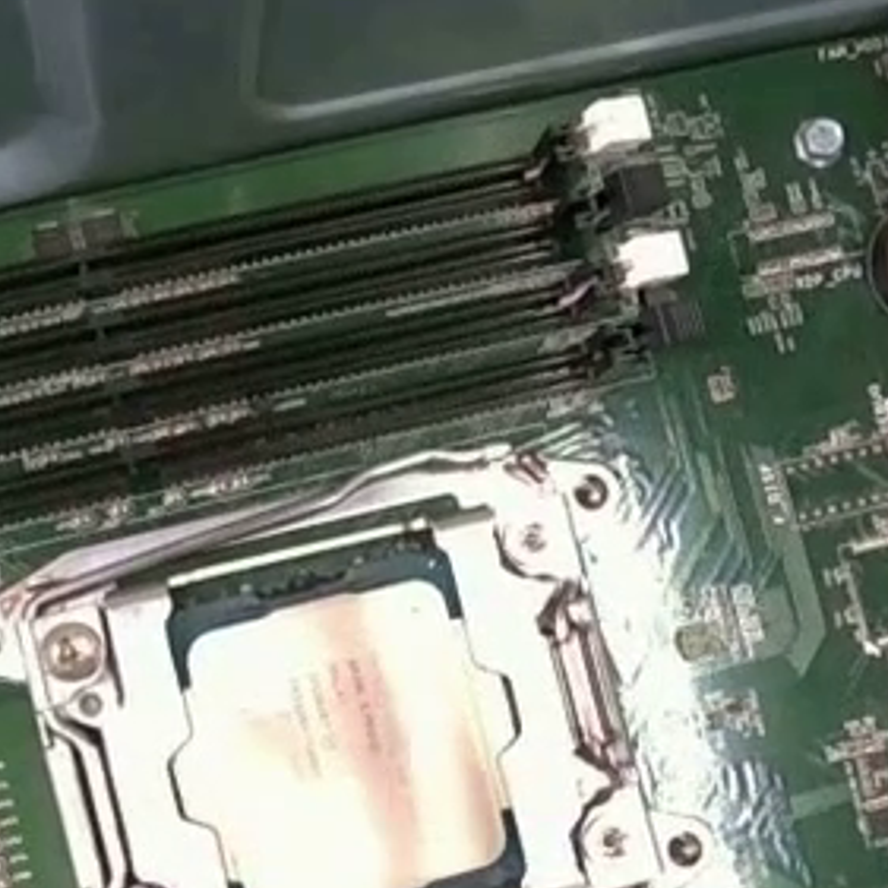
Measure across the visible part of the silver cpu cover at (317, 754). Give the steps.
Real span ≈ 8.3 cm
Endpoints: (63, 819), (611, 680)
Span in pixels = √((611 - 63)² + (819 - 680)²) = 565 px
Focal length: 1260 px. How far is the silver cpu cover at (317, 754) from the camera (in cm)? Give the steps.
Depth = focal length · real span / span in pixels = 1260 · 8.3 / 565 = 18.5 cm
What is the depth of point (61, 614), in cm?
18.0
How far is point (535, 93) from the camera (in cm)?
19.6
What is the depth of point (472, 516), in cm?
18.6
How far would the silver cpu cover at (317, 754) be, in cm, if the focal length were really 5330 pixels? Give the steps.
Depth = focal length · real span / span in pixels = 5330 · 8.3 / 565 = 78.3 cm
